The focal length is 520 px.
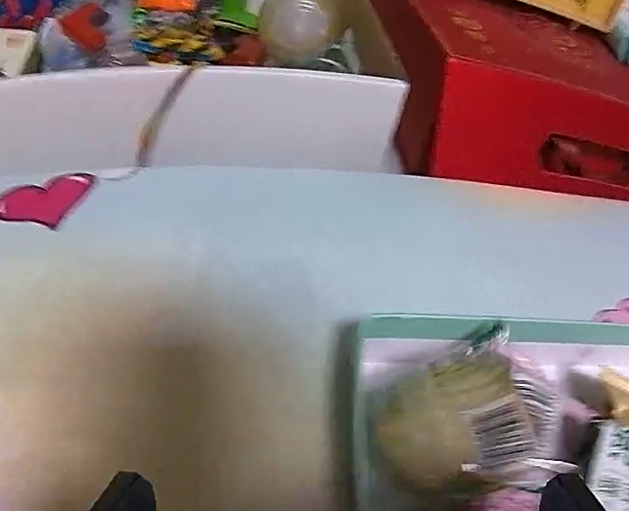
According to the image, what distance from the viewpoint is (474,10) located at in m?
0.43

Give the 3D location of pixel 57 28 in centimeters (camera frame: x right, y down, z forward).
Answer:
(-22.9, -21.2, 39.8)

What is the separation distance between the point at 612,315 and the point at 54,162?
1.130 feet

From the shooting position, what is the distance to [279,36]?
0.36m

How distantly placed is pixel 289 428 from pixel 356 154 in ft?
0.65

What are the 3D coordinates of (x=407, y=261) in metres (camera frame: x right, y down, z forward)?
(0.047, 0.003, 0.260)

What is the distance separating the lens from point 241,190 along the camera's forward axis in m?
0.28

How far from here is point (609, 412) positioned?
0.613ft

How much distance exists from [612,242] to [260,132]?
236mm

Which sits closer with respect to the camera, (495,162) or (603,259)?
(603,259)

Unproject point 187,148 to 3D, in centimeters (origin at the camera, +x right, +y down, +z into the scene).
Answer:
(-7.8, -6.7, 31.1)

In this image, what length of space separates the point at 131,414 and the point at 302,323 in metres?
0.08

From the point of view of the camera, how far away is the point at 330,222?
0.27 meters

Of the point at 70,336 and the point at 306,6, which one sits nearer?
the point at 70,336

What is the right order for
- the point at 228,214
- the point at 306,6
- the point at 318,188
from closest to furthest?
the point at 228,214, the point at 318,188, the point at 306,6

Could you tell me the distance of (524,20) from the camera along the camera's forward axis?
1.492ft

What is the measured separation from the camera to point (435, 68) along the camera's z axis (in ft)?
1.18

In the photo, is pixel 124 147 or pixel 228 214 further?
pixel 124 147

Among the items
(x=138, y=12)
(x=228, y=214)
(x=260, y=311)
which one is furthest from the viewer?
(x=138, y=12)

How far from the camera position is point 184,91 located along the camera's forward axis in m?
0.29

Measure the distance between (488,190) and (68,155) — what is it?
264 mm

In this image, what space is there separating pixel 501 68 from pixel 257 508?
0.33 m

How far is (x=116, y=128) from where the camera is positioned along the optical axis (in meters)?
0.29
